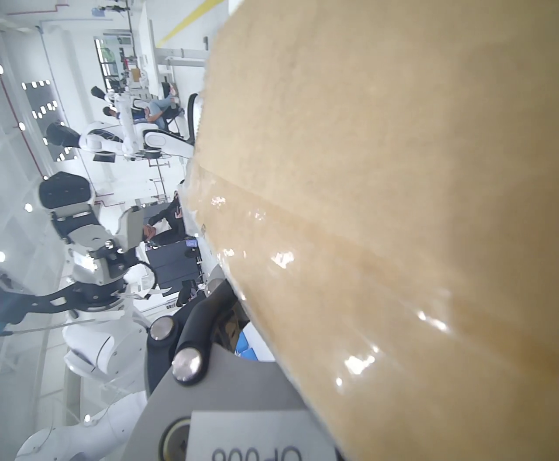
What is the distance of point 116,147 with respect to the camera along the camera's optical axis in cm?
159.1

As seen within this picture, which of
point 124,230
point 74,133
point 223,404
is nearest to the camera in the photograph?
point 223,404

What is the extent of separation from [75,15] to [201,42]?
16.330 ft

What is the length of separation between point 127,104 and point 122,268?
1.84 meters

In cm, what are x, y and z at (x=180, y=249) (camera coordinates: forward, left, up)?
(479.0, 212.7, -65.1)

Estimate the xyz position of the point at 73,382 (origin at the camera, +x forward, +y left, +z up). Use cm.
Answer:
(427.6, 453.6, -368.3)

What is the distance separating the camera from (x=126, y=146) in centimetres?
159.5

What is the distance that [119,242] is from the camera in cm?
22.4

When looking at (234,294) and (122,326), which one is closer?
(234,294)

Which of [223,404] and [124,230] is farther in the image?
[124,230]

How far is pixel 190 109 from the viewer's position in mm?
1973

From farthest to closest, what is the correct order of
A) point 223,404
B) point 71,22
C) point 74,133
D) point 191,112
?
point 71,22 > point 191,112 > point 74,133 > point 223,404

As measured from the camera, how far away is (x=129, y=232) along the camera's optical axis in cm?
21.7

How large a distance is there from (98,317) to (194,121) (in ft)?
6.78

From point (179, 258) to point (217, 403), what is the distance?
5.33 meters

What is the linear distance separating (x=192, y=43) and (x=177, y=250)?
12.752 feet

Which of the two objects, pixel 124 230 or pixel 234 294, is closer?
pixel 234 294

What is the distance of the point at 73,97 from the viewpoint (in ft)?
15.74

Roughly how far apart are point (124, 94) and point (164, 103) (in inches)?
105.00

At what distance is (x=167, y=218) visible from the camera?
7.583 feet

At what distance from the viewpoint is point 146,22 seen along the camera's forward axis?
133.8 centimetres

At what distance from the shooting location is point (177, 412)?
4.8 cm

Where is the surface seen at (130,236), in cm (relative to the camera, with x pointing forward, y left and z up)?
(22.0, 15.2, -1.6)
